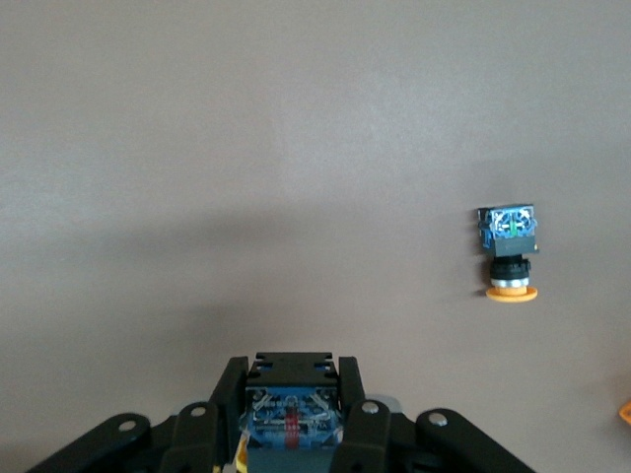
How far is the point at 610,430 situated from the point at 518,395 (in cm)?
9.5

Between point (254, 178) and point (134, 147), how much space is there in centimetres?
10.2

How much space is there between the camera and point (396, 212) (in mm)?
320

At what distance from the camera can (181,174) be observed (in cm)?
31.5

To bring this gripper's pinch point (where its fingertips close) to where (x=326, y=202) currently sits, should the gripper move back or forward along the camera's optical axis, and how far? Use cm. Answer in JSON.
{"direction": "forward", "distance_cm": 15.5}

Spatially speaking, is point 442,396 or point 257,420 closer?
point 257,420

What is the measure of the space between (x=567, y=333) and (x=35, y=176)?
478 mm

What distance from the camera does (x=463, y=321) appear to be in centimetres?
33.5

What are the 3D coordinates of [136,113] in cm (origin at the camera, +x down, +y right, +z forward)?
(-10.1, -14.7, 30.7)

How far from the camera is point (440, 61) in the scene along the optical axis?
0.988 feet

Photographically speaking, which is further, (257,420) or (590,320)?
(590,320)

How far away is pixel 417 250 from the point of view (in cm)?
32.5

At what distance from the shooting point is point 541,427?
351 millimetres

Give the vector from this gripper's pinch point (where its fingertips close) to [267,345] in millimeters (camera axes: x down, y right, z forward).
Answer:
(35, -34, 174)

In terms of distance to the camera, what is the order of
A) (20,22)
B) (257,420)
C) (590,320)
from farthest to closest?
(590,320), (20,22), (257,420)

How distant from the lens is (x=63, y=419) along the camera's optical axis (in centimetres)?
34.8

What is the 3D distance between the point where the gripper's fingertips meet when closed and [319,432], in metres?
0.029

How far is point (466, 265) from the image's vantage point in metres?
0.327

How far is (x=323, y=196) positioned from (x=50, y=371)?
291mm

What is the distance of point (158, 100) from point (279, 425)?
10.64 inches

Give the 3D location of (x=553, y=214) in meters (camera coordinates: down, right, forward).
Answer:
(-0.020, 0.200, 0.320)

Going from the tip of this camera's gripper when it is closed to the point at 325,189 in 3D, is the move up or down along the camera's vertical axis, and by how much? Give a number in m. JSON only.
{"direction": "up", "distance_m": 0.100}

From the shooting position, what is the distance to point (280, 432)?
14.0 cm

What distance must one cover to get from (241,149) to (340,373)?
8.72 inches

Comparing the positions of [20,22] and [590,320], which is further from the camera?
[590,320]

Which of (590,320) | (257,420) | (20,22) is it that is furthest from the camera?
(590,320)

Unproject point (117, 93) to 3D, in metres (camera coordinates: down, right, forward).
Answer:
(-0.117, -0.161, 0.304)
